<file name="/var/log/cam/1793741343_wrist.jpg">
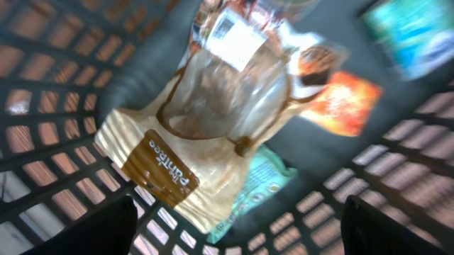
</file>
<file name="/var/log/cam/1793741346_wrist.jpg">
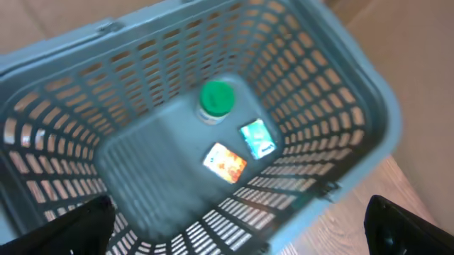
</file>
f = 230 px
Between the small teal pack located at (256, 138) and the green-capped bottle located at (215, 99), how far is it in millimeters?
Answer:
Roughly 126 millimeters
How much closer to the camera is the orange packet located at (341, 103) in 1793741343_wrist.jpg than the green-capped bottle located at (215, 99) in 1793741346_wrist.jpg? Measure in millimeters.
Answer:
215 millimeters
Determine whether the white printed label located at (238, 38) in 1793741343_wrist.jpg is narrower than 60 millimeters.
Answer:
Yes
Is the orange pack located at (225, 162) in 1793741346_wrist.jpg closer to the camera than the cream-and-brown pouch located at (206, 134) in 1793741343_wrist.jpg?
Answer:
No
